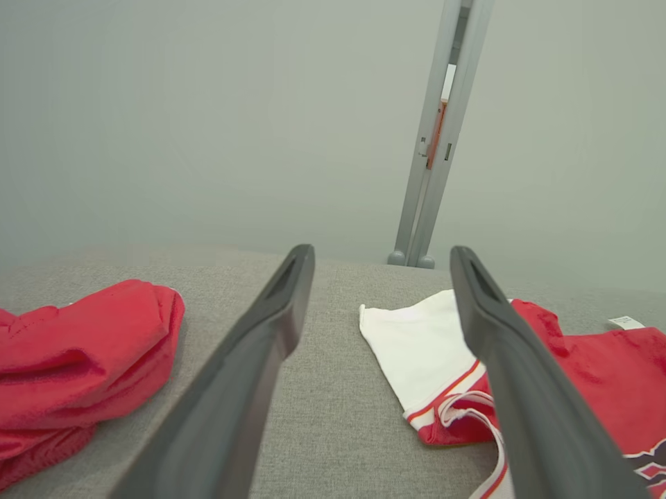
At which pixel can you see a red garment, and how far away, in m? -> 44,354, 0.188 m
Does this frame include the jersey? -> Yes.
